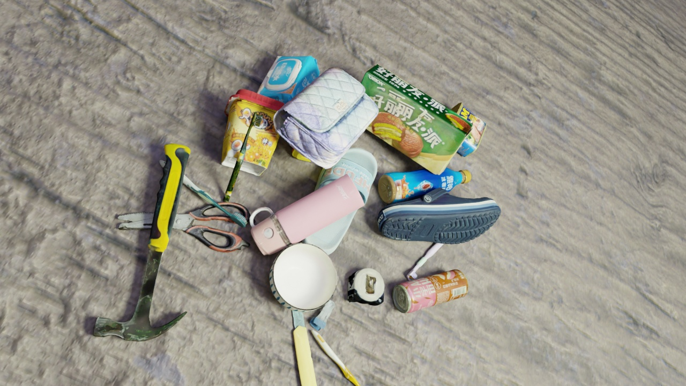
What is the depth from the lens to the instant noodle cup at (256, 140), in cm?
90.0
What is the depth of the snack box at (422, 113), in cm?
101.0
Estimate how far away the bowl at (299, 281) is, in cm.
85.6
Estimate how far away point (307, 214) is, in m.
0.835
